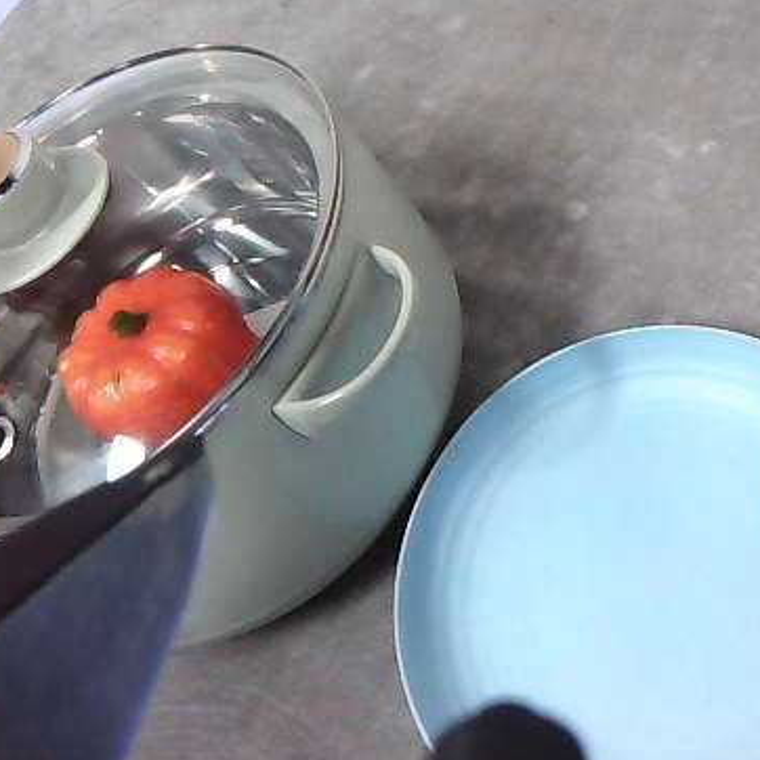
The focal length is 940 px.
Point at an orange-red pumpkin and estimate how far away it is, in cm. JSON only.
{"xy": [152, 355], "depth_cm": 39.0}
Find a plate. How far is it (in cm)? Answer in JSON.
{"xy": [645, 553], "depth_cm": 37.0}
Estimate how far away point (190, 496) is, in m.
0.118
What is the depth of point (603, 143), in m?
0.503
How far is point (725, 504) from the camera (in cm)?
36.7
